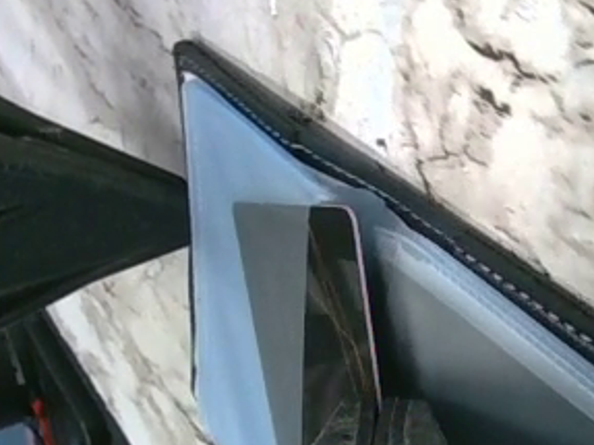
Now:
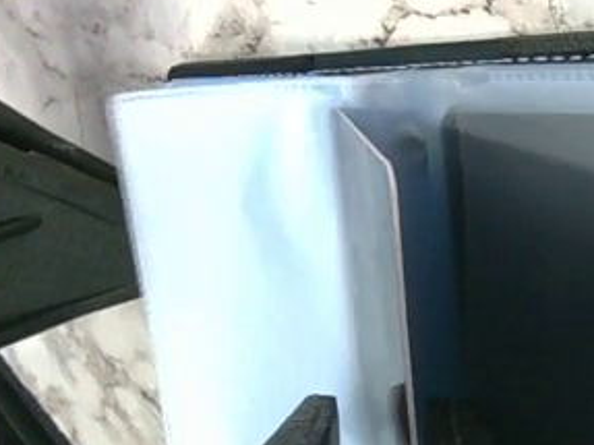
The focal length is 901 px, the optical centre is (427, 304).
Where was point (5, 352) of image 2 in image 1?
[48, 310]
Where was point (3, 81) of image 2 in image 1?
[49, 76]
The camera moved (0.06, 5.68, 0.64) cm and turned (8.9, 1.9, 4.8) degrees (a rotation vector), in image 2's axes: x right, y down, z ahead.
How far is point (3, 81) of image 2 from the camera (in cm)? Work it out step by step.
Same point in image 1: (49, 76)
Lens distortion: small
With the camera's turn undone = (49, 76) rotated by (-8.9, -1.9, -4.8) degrees = (11, 251)
Shift in y = 251 - 81 = 170 px
Pixels from centre = 251 - 304 = -53 px
Depth = (focal length × move down - pixels from centre × move ahead) / shift = (901 × 5.68 - (-53) × 0.64) / 170 = (5117.68 - (-33.92)) / 170 = 5151.6 / 170 = 30.3 cm
